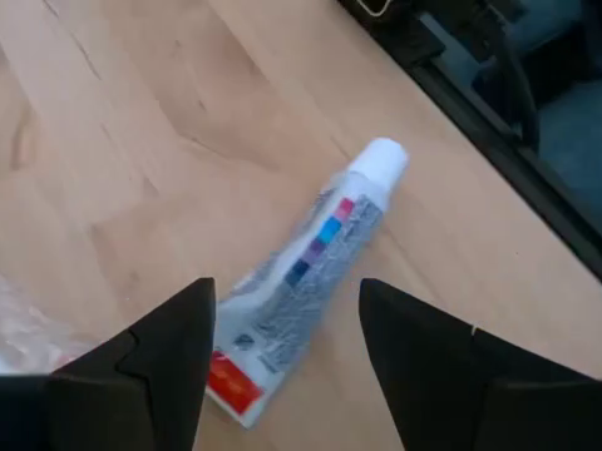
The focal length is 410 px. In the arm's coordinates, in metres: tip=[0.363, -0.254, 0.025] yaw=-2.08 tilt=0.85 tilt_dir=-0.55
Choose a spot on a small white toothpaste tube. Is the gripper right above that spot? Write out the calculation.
Small white toothpaste tube: pixel (270, 311)
Where the gripper would land: (287, 309)
Error right in the image: about -0.005 m
Error up in the image: about -0.001 m
Image right, in the arm's axes = (cos(yaw), sin(yaw)) = (cos(-2.08), sin(-2.08)) = (-0.487, -0.873)
Image up, in the arm's axes = (-sin(yaw), cos(yaw)) = (0.873, -0.487)
Move = error right * image right + error up * image up = -0.005 * (-0.487, -0.873) + (-0.001) * (0.873, -0.487) = (0.002, 0.005) m
Target = tip + move = (0.363, -0.254) + (0.002, 0.005) = (0.365, -0.249) m
Length of the move = sqrt(0.002^2 + 0.005^2) = 0.005 m
Lined up (within 0.02 m)? 0.005 < 0.02, so yes
